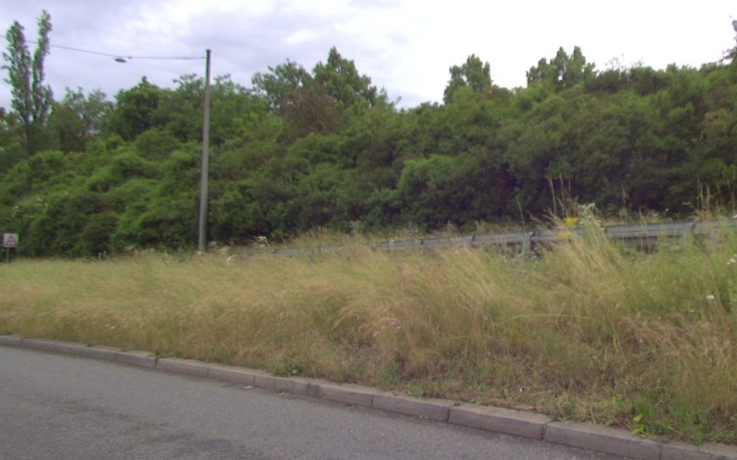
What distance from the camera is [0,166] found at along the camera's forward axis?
2856 inches

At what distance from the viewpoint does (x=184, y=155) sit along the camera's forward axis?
55.3 meters

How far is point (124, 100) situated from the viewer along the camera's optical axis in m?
73.3

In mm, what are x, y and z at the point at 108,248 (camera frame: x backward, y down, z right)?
(-44927, 1144, -15843)

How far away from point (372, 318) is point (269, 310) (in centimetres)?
189

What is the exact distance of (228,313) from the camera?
1063 cm

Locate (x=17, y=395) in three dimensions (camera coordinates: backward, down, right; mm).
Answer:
(-8140, 1795, -3834)

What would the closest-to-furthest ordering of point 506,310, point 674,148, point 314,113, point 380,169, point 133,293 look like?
1. point 506,310
2. point 133,293
3. point 674,148
4. point 380,169
5. point 314,113

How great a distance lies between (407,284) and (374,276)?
1582 millimetres

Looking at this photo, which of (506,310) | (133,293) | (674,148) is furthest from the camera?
(674,148)

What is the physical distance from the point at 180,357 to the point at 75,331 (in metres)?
3.56

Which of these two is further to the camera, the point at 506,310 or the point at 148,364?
the point at 148,364

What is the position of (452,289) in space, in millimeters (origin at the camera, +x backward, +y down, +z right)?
(-7943, 671, 991)

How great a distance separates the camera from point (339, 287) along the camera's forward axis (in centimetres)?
958

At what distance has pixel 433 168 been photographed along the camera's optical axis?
3078cm

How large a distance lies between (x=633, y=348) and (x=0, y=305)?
13.4 metres

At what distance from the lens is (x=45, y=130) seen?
2939 inches

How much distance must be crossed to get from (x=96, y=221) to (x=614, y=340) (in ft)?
145

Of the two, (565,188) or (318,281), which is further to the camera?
(565,188)

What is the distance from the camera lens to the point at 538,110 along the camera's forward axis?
3239 cm

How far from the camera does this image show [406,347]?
7714mm

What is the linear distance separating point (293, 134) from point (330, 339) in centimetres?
4012

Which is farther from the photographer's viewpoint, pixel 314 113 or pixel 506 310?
pixel 314 113
